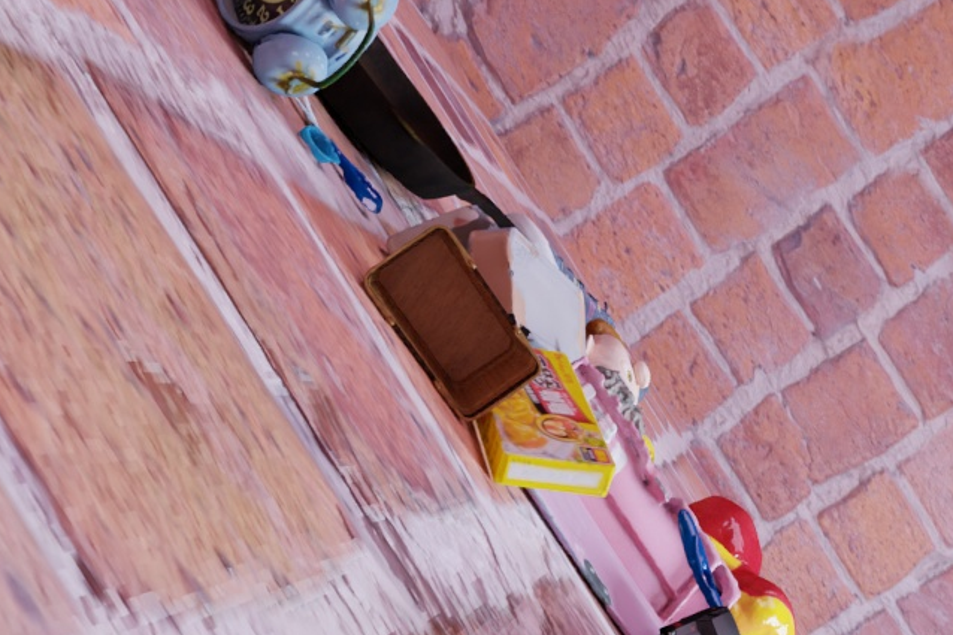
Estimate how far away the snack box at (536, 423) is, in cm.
90.8
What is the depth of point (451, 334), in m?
0.83
